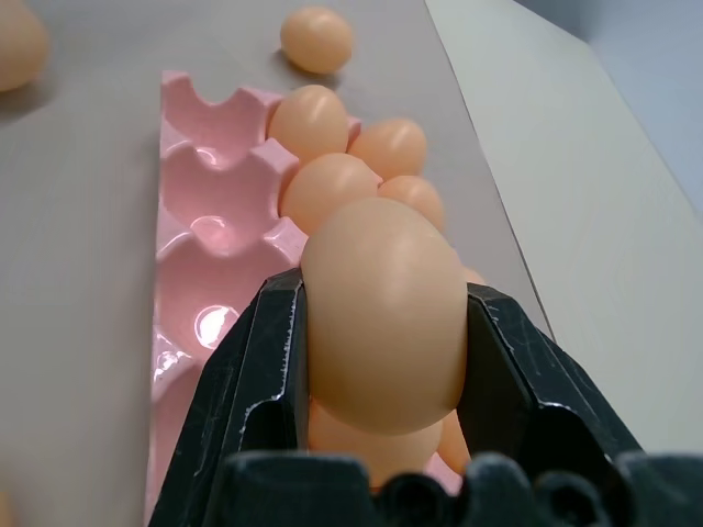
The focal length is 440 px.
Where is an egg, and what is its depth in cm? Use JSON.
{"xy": [381, 273], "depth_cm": 8.1}
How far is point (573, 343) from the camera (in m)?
0.282
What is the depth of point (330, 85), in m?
0.300
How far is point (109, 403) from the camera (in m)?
0.142
